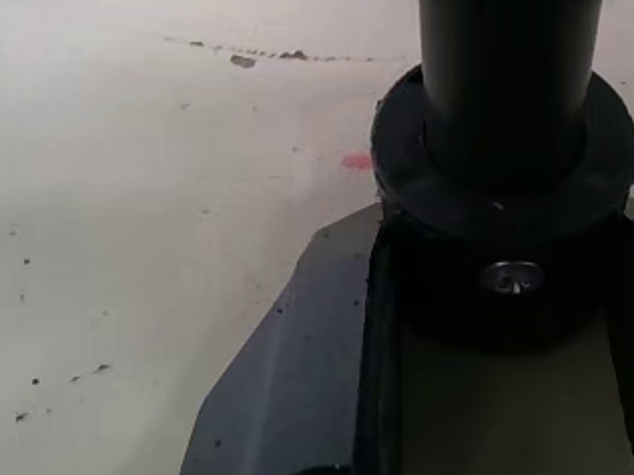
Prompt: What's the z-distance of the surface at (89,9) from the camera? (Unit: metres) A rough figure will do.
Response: 0.14 m

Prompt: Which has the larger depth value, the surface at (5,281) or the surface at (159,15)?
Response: the surface at (159,15)

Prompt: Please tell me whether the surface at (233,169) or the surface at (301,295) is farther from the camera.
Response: the surface at (233,169)

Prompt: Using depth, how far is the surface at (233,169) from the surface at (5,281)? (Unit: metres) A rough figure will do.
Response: 0.03 m

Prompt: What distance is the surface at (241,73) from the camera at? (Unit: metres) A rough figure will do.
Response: 0.13 m

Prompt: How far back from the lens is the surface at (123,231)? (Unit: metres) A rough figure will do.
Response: 0.11 m

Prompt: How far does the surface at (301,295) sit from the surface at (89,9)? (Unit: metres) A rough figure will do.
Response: 0.09 m

